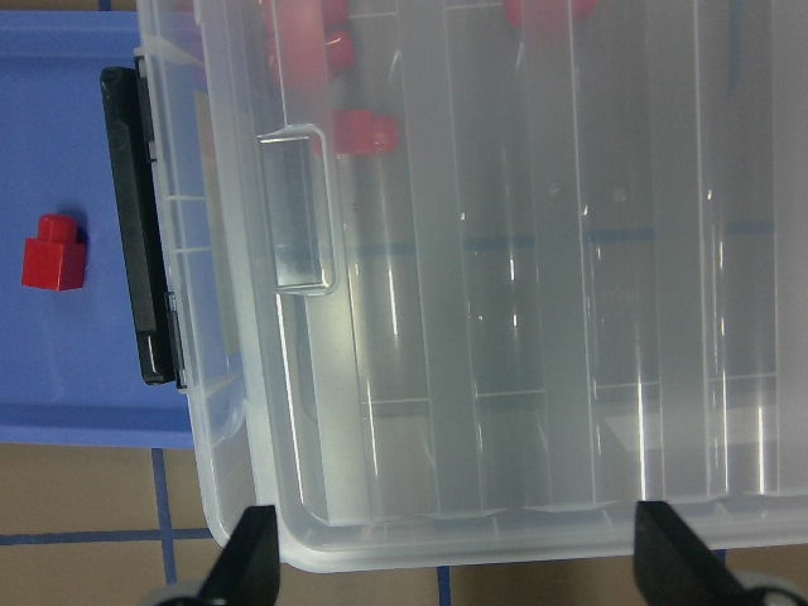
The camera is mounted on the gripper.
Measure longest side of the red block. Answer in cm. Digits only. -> 6.1
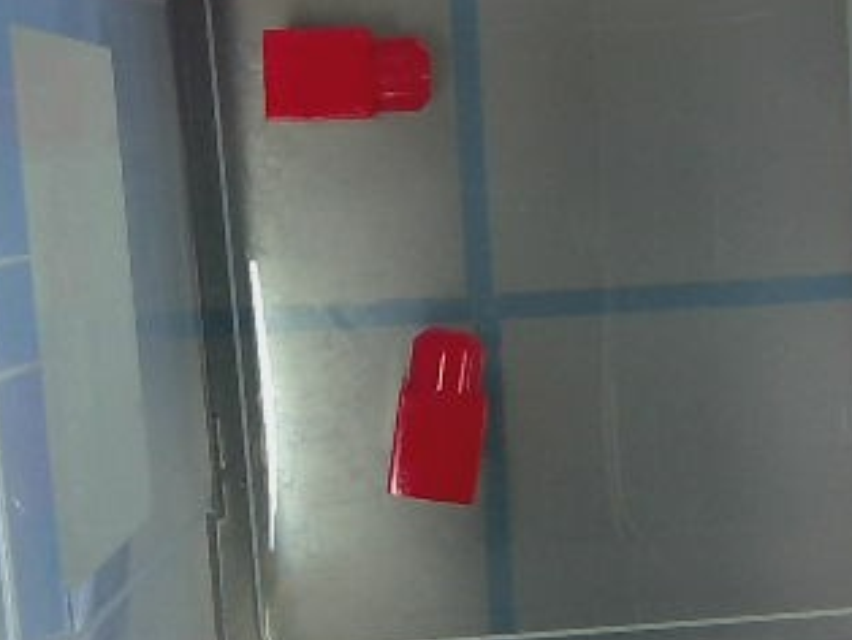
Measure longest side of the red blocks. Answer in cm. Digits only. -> 6.1
